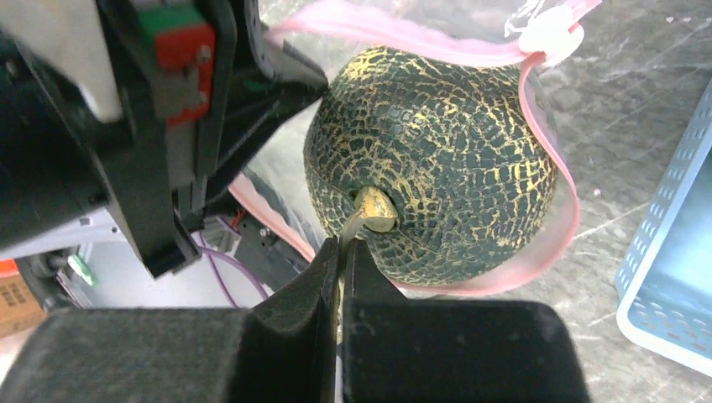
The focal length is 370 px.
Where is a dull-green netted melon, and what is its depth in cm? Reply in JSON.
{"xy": [421, 133], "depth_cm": 13.1}
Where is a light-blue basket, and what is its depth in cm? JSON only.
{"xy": [663, 279], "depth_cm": 30.8}
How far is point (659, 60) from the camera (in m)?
0.292
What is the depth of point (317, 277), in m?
0.098
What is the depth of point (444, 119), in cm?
13.0
